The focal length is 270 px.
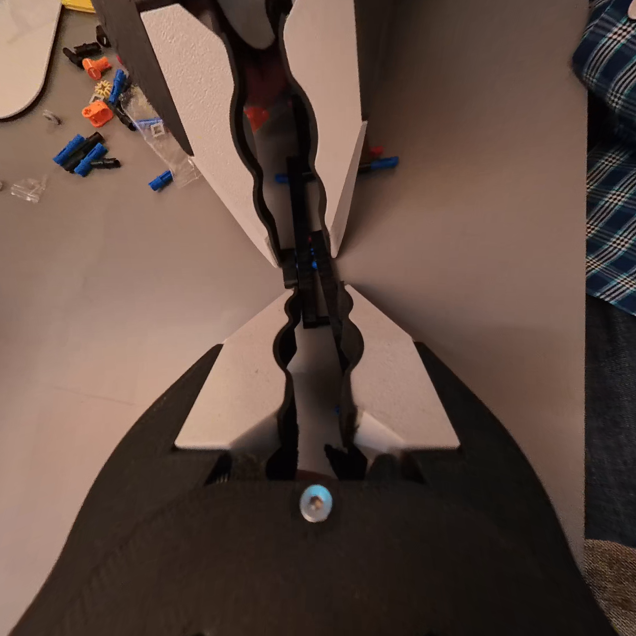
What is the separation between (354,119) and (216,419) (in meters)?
0.119

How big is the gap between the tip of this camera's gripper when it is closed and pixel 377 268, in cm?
3.7

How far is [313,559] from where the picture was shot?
4.2cm

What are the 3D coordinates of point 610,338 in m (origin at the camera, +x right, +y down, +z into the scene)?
(0.169, 0.012, 0.154)

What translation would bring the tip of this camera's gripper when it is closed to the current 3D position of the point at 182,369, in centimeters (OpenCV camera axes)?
(-7.9, 4.5, 0.3)

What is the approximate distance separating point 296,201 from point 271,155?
3.8 cm

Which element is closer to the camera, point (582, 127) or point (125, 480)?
point (125, 480)

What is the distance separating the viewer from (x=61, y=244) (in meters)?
0.169

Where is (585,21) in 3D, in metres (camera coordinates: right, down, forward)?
(0.164, -0.182, 0.164)

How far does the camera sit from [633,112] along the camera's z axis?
140 millimetres

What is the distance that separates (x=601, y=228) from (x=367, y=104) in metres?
0.185

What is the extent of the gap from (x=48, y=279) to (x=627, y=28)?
351 millimetres

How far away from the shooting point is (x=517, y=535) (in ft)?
0.158

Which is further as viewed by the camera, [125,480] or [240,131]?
[240,131]

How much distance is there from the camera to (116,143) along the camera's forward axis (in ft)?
0.575

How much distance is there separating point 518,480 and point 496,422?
0.014 metres

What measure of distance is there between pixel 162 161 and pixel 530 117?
8.96 inches

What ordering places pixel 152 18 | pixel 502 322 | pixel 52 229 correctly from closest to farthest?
pixel 152 18, pixel 502 322, pixel 52 229

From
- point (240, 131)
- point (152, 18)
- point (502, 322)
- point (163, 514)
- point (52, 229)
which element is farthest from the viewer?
point (52, 229)

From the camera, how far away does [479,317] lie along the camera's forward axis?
0.484ft

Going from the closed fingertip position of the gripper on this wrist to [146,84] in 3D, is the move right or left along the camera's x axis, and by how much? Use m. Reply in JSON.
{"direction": "left", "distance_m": 0.062}

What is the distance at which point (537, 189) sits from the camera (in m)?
0.154

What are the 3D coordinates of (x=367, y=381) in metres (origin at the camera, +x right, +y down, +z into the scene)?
(0.015, 0.019, 0.079)

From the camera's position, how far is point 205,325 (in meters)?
0.157

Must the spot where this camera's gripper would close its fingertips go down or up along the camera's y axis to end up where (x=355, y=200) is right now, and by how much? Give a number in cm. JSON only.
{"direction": "up", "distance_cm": 5.5}

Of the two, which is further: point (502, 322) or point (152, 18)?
point (502, 322)

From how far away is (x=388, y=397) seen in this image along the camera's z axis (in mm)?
74
